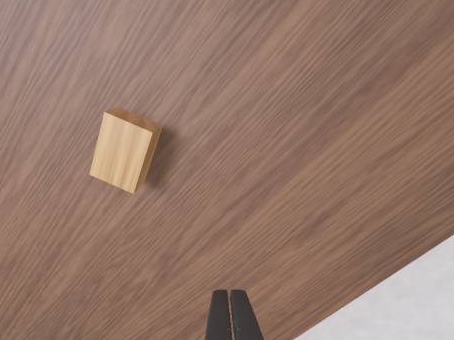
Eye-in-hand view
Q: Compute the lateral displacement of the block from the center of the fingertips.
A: 0.057 m left
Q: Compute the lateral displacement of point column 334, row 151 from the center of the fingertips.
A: 0.070 m right
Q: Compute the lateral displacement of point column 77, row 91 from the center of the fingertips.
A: 0.091 m left
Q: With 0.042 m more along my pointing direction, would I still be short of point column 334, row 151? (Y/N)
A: Y
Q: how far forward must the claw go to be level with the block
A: 0.096 m
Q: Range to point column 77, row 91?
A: 0.202 m
